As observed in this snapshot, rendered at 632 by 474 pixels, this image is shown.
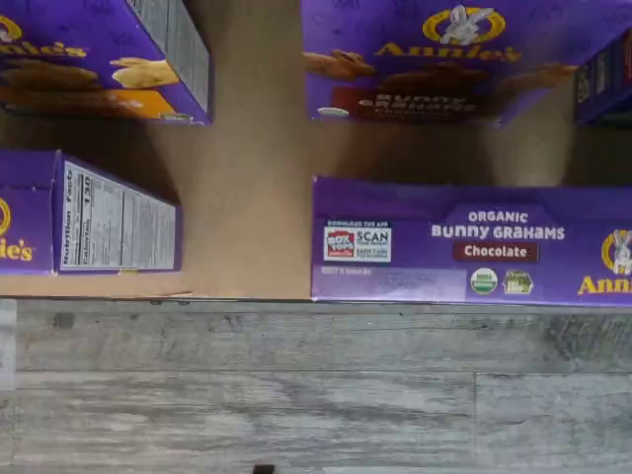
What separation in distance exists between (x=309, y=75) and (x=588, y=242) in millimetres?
177

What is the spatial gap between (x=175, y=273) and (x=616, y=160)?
32.2 centimetres

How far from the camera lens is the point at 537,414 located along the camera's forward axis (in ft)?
1.599

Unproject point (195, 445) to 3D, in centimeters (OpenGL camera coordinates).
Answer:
(-10.5, -16.0, -48.4)

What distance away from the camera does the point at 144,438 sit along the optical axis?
1.587 ft

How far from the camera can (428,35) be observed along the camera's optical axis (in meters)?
0.264

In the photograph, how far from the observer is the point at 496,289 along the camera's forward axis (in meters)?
0.219

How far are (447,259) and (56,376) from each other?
0.387 meters

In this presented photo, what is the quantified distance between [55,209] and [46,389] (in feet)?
1.043

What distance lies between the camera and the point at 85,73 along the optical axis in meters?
0.312

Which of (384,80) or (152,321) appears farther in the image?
(152,321)

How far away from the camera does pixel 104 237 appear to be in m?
0.269

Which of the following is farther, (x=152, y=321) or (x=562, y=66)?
(x=152, y=321)

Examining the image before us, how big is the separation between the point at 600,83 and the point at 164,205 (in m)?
0.290

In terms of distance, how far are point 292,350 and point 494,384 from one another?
167 mm

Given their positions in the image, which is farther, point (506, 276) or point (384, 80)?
point (384, 80)

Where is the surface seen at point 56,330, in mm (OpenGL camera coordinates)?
(-217, -67, -486)

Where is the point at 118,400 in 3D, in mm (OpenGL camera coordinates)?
(-166, -123, -485)

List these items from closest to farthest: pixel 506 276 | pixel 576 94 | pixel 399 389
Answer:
pixel 506 276, pixel 576 94, pixel 399 389

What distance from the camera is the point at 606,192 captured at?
8.76 inches

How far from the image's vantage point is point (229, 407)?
486mm

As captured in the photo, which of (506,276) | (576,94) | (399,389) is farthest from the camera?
(399,389)

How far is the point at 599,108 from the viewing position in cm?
39.1
